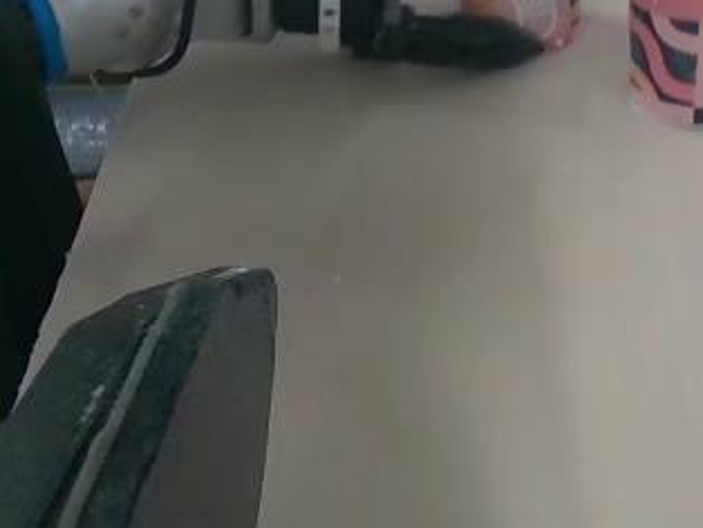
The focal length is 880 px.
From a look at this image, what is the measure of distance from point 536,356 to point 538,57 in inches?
8.32

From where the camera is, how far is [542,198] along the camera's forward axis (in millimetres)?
365

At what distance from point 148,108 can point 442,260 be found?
213 millimetres

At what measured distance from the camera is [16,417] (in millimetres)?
70

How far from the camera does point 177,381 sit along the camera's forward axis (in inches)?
2.85

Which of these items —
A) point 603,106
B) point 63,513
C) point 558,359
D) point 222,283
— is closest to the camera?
point 63,513

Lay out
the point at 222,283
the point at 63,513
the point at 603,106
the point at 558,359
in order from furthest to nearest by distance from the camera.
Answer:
the point at 603,106, the point at 558,359, the point at 222,283, the point at 63,513

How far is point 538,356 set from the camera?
30.0 centimetres

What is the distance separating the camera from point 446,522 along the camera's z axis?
0.258 m

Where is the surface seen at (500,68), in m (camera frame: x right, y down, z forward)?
(0.077, -0.102, 0.448)

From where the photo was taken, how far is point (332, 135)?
17.01 inches

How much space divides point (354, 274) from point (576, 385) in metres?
0.105

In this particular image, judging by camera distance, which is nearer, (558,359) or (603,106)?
(558,359)

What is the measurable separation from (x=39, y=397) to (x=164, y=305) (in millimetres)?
14

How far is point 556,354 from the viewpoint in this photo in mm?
298

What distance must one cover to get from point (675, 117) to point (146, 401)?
358 millimetres

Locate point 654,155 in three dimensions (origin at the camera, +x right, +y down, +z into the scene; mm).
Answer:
(132, -47, 371)

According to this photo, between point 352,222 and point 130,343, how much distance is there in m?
0.305

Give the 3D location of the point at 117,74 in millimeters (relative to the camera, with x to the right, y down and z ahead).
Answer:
(-119, -98, 473)

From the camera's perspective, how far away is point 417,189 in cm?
38.8

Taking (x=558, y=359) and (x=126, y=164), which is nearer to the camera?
(x=558, y=359)

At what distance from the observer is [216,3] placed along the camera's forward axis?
459 millimetres
